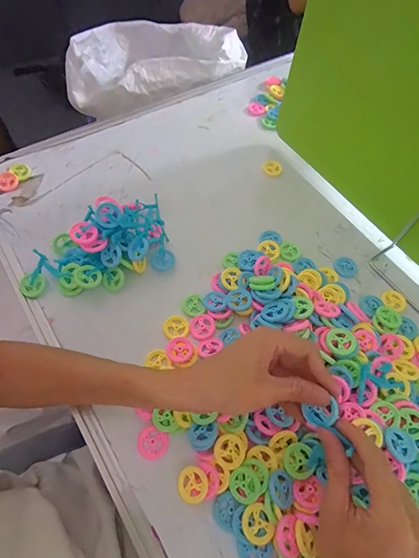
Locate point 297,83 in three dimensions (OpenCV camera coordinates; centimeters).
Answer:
(12.6, -28.1, 48.0)

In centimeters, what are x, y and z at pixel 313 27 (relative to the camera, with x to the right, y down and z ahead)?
(13.1, -31.9, 42.3)

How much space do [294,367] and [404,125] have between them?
40.0 cm

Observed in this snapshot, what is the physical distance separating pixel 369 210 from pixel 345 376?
1.073 feet

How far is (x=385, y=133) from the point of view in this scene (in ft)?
1.60

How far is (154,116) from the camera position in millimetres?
583

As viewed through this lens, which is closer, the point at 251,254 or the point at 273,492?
the point at 273,492

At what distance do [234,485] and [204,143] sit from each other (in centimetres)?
48.9

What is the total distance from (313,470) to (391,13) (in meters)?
0.52

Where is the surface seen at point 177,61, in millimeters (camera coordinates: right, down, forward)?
(-59, -401, 617)

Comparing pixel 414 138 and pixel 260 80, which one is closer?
pixel 414 138

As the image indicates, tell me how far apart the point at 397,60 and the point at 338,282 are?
0.30 m

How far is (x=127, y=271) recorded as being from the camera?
41.9cm

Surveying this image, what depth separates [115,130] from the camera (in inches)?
22.34

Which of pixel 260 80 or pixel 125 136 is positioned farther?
pixel 260 80

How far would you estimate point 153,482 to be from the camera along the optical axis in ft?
1.03

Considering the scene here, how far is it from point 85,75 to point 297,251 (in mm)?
558

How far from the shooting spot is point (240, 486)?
0.30 m

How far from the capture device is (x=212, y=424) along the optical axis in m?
0.32

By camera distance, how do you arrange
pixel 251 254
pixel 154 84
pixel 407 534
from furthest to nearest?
1. pixel 154 84
2. pixel 251 254
3. pixel 407 534

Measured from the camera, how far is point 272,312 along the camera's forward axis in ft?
1.22

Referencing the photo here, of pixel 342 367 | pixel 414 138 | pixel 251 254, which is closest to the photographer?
pixel 342 367

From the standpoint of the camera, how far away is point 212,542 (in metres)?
0.29
